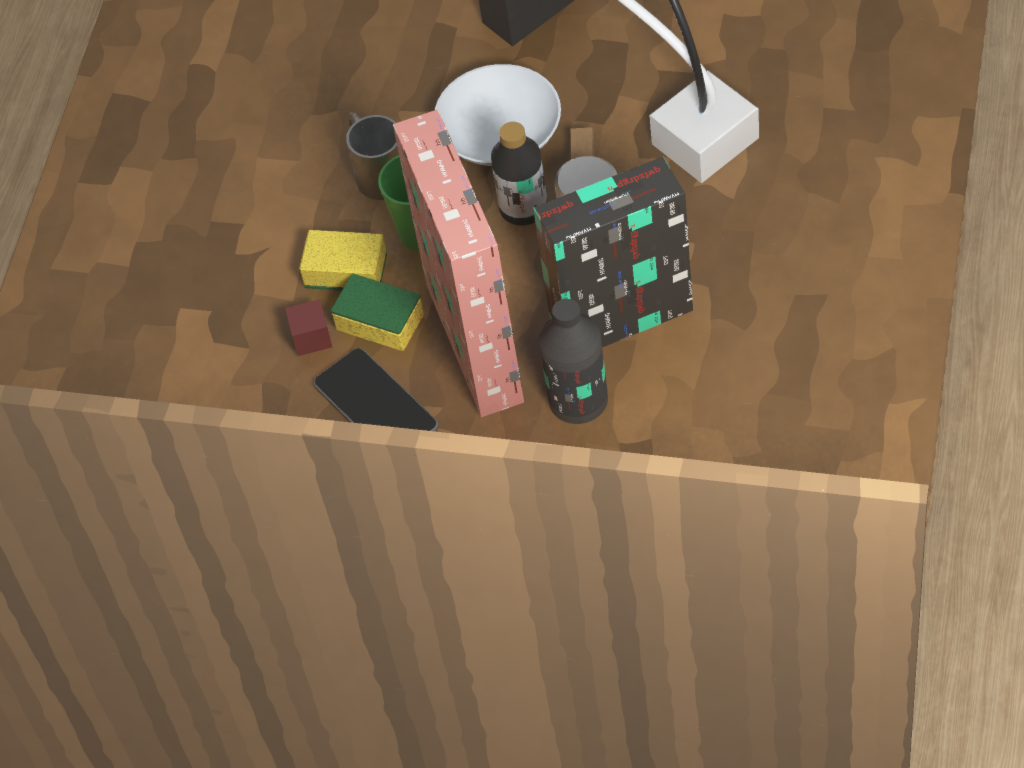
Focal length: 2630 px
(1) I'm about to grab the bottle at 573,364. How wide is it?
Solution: About 0.2 feet.
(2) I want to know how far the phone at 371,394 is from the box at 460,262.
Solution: About 1.1 feet.
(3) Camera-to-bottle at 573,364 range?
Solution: About 9.5 feet.
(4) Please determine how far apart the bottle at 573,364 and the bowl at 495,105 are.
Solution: About 1.6 feet.
